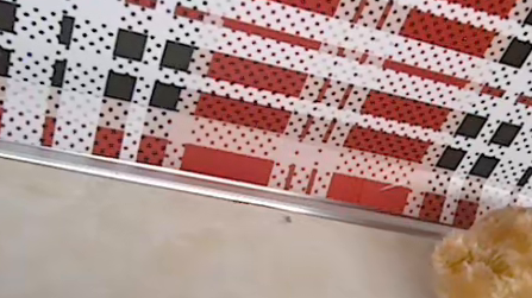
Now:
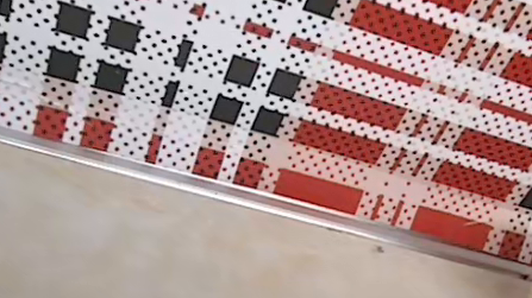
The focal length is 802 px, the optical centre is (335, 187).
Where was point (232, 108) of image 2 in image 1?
[126, 84]
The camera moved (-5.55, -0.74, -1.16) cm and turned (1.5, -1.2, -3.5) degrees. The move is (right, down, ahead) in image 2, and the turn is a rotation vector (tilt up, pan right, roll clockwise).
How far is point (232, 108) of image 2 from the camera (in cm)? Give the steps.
In image 1: (126, 84)
Lens distortion: small, but non-square pixels can throw off triangulation
Depth ≈ 56.0 cm
